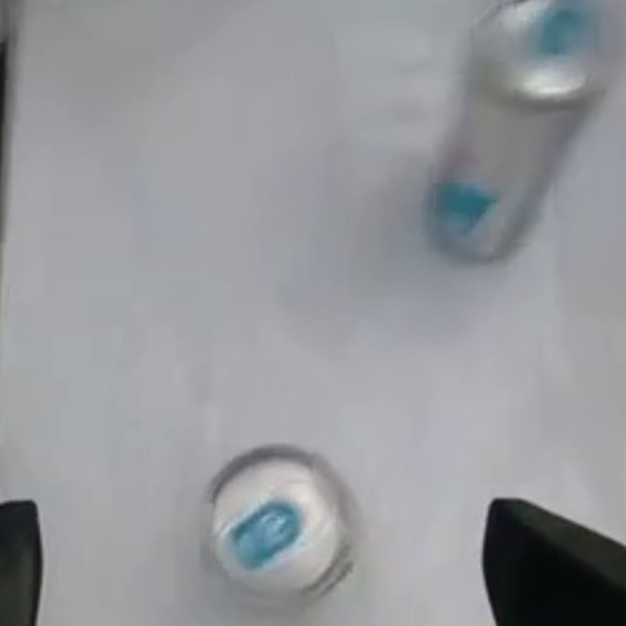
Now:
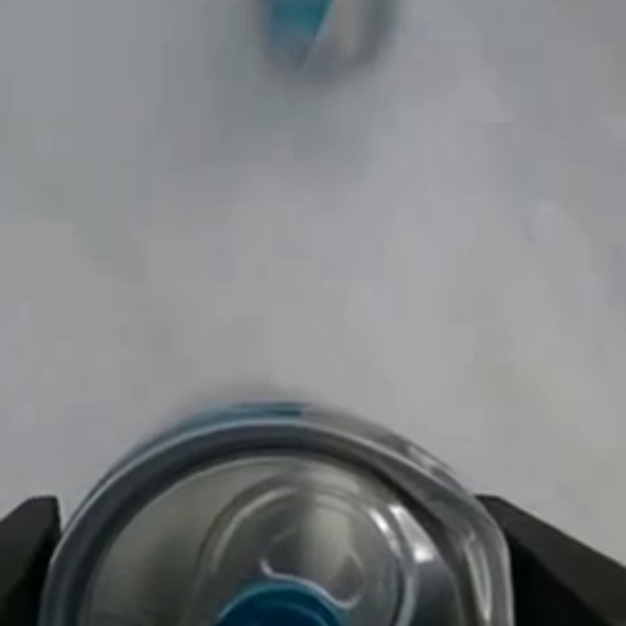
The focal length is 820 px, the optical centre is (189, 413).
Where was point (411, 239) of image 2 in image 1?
[473, 397]
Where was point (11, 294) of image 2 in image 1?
[170, 319]
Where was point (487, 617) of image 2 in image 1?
moved
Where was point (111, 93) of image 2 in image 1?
[299, 214]
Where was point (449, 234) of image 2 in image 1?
[501, 404]
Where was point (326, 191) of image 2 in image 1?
[426, 341]
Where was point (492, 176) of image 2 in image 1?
[545, 378]
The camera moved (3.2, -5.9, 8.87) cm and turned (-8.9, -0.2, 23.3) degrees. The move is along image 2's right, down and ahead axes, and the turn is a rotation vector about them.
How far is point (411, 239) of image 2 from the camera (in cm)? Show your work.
Match in image 1: (473, 397)
Lens distortion: small
Without the rotation = (473, 397) rotated by (8.9, 0.2, -23.3) degrees = (427, 156)
Shift in y = 156 − 239 = -83 px
Pixels from centre = 156 − 413 = -257 px
Depth = (focal length × move down − pixels from centre × move ahead) ÷ shift = (820 × (-5.9) − (-257) × 8.87) ÷ (-83) = (-4838 − (-2279.59)) ÷ (-83) = -2558.41 ÷ (-83) = 30.8 cm
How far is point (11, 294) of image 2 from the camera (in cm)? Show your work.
Match in image 1: (170, 319)
Lens distortion: small
Without the rotation = (170, 319) rotated by (8.9, 0.2, -23.3) degrees = (110, 205)
Shift in x = 110 − 11 = 99 px
Pixels from centre = 110 − 189 = -79 px
Depth = (focal length × move right − pixels from centre × move ahead) ÷ shift = (820 × 3.2 − (-79) × 8.87) ÷ 99 = (2624 − (-700.73)) ÷ 99 = 3324.73 ÷ 99 = 33.6 cm
